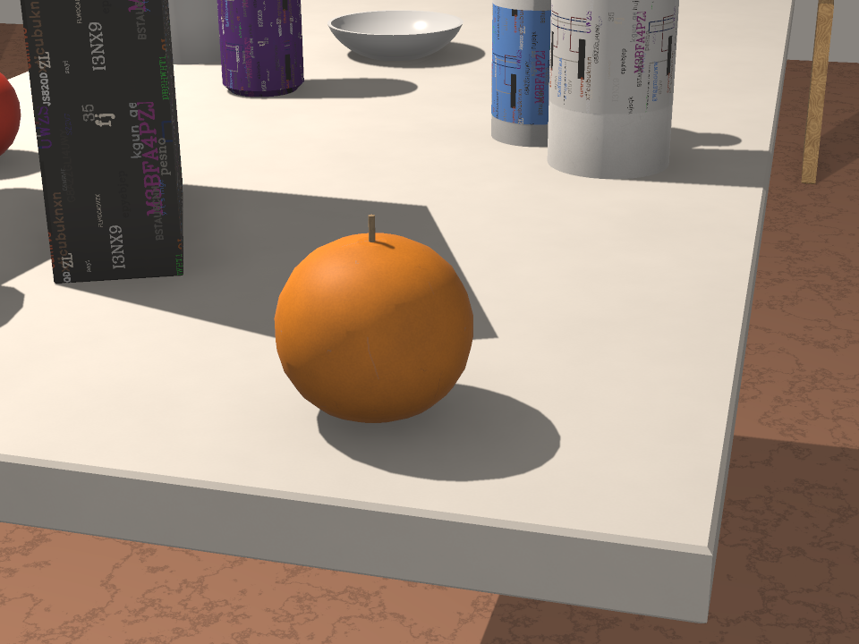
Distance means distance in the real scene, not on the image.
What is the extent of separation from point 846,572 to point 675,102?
1.127 meters

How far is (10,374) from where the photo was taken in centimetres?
57.7

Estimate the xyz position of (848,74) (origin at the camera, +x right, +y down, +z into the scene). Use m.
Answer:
(1.474, -0.870, 4.843)

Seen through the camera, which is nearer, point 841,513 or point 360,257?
point 360,257

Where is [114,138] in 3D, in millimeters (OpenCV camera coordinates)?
(-149, -87, 652)

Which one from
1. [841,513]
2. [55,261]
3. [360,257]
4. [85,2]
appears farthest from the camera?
[841,513]

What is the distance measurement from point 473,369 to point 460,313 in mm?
71

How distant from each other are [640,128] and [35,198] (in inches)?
14.13

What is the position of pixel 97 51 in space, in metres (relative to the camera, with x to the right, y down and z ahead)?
(-0.153, -0.125, 0.635)

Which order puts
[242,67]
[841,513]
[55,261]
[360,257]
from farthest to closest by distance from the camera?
[841,513] > [242,67] > [55,261] > [360,257]

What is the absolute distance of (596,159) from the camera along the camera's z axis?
0.828 metres

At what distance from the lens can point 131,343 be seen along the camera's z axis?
1.990ft

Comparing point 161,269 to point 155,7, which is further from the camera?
point 161,269

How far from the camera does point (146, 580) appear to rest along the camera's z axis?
192.4 cm

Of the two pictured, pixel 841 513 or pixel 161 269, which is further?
pixel 841 513

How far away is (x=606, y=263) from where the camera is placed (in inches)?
27.39

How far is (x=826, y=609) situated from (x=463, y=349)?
147.8cm

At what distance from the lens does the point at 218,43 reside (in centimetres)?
114.9

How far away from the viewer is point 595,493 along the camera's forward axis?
482 mm

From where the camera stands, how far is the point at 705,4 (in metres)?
1.389

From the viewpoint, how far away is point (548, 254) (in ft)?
2.325

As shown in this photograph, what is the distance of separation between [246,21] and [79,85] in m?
0.384

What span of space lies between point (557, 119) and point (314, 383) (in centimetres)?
38.3
